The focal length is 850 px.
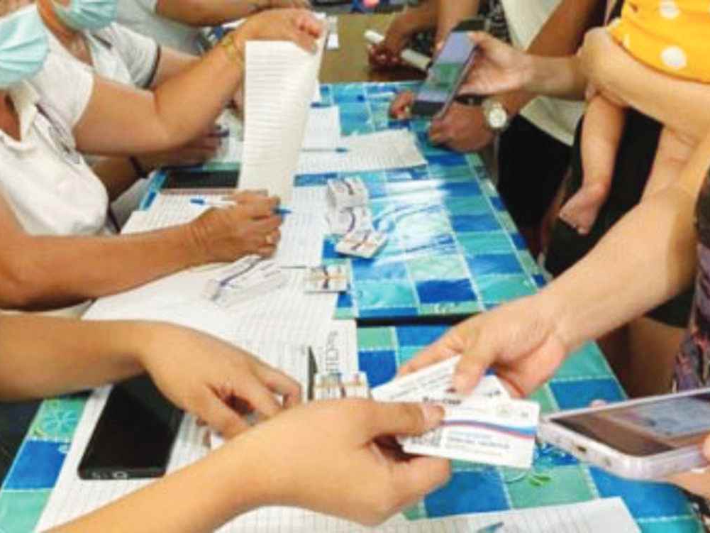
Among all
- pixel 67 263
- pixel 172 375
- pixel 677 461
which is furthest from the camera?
pixel 67 263

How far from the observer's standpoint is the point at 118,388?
3.57 feet

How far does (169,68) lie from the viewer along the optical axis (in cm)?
219

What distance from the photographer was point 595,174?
4.78 ft

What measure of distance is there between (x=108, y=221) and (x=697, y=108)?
108cm

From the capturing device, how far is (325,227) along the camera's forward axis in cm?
153

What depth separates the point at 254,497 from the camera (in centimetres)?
72

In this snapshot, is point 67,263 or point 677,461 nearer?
point 677,461

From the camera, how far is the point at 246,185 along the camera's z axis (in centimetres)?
157

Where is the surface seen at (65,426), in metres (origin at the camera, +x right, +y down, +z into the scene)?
(-0.36, 0.20, 1.05)

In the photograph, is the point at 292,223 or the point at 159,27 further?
the point at 159,27

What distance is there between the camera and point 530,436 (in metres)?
0.72

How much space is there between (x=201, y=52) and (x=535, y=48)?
115 cm

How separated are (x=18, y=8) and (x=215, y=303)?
574mm

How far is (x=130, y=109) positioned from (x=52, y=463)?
95 centimetres

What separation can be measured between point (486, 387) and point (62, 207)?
910mm

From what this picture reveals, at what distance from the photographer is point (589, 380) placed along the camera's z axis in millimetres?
1102

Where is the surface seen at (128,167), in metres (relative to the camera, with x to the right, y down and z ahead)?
(-0.51, -0.22, 1.94)

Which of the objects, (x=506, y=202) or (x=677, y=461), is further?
(x=506, y=202)

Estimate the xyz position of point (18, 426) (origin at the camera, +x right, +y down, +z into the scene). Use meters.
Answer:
(-0.49, 0.23, 1.26)

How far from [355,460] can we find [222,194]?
1.03 meters

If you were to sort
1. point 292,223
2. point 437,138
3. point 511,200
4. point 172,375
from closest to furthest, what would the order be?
point 172,375
point 292,223
point 437,138
point 511,200

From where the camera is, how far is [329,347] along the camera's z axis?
46.7 inches
